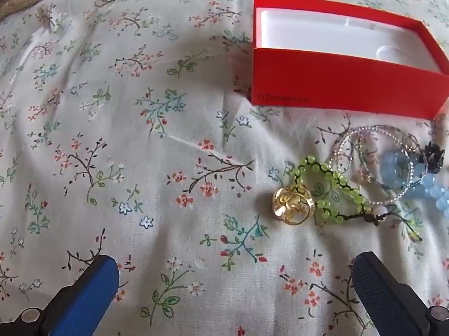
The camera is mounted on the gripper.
### What is wider in real life, the open red box located at (348, 85) or the gold ornament?
the open red box

### I need the black clip at the open red box located at (348, 85). Do I move it left or right in the picture?
left

### Left or right: which way does the black clip travel to reach the gold ornament in this shot?
left

### in the photo, does the open red box located at (348, 85) have to go down or up to get to the black clip?
down

